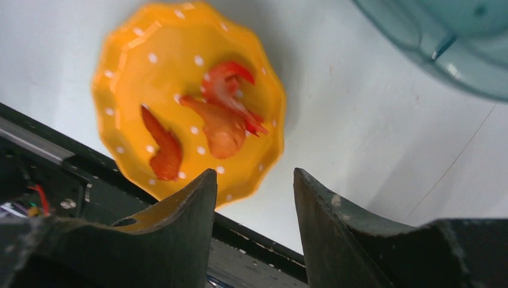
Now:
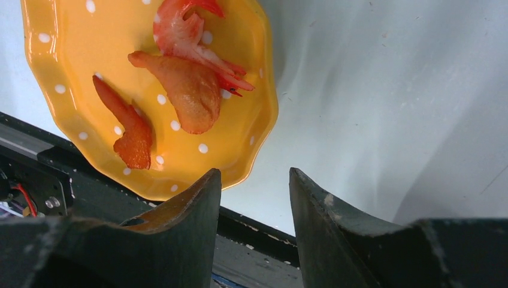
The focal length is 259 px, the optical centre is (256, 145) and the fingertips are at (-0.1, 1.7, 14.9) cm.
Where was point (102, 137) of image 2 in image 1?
[136, 153]
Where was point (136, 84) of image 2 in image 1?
[175, 117]
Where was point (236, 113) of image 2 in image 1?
[252, 147]
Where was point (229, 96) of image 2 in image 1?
[249, 135]
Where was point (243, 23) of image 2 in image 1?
[266, 89]
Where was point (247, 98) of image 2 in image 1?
[261, 138]
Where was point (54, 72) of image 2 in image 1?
[108, 98]
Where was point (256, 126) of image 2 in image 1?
[264, 158]
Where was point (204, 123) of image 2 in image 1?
[229, 152]
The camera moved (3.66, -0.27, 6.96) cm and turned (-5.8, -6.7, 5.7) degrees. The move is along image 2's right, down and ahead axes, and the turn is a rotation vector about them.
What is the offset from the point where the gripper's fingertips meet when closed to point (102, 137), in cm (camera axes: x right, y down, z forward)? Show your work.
In image 1: (136, 153)
Lens distortion: small
Corrected for the turn = (136, 153) rotated by (5.8, 6.7, -5.7) degrees = (171, 137)
Parallax in x = 171 − 102 = 69 px
Pixels from centre = 171 − 256 = -85 px
Depth = (focal length × move right − pixels from centre × move ahead) / parallax = (259 × 3.66 − (-85) × 6.96) / 69 = (947.94 − (-591.6)) / 69 = 1539.54 / 69 = 22.3 cm
Right of the camera = (x − centre x) × depth / focal length = (102 − 256) × 22.3 / 259 = -13.3 cm
Down from the camera = (y − centre y) × depth / focal length = (137 − 145) × 22.3 / 259 = -0.7 cm
Offset = (right, down, depth) − fingertips = (-13.3, -0.7, 22.3) − (-0.1, 1.7, 14.9) = (-13.2, -2.4, 7.4) cm
Between the fingers? no
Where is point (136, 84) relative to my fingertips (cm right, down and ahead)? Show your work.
In image 1: (175, 117)
Lens distortion: small
Corrected for the turn = (175, 117) rotated by (5.8, 6.7, -5.7) degrees = (203, 98)
Parallax in x = 203 − 136 = 67 px
Pixels from centre = 203 − 256 = -53 px
Depth = (focal length × move right − pixels from centre × move ahead) / parallax = (259 × 3.66 − (-53) × 6.96) / 67 = (947.94 − (-368.88)) / 67 = 1316.82 / 67 = 19.7 cm
Right of the camera = (x − centre x) × depth / focal length = (136 − 256) × 19.7 / 259 = -9.1 cm
Down from the camera = (y − centre y) × depth / focal length = (84 − 145) × 19.7 / 259 = -4.6 cm
Offset = (right, down, depth) − fingertips = (-9.1, -4.6, 19.7) − (-0.1, 1.7, 14.9) = (-9.0, -6.3, 4.8) cm
Between the fingers? no
